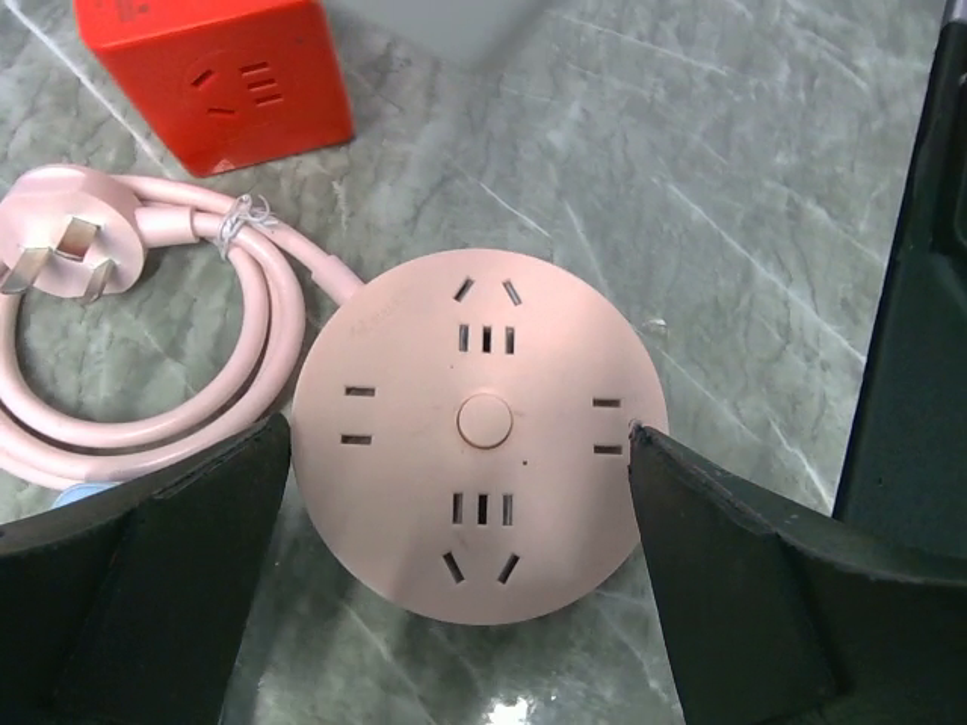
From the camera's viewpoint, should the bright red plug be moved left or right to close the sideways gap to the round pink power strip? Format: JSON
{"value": "right"}
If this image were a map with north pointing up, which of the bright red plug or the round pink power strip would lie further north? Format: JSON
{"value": "the bright red plug"}
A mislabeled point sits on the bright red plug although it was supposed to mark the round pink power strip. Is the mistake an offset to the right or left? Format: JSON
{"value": "left"}
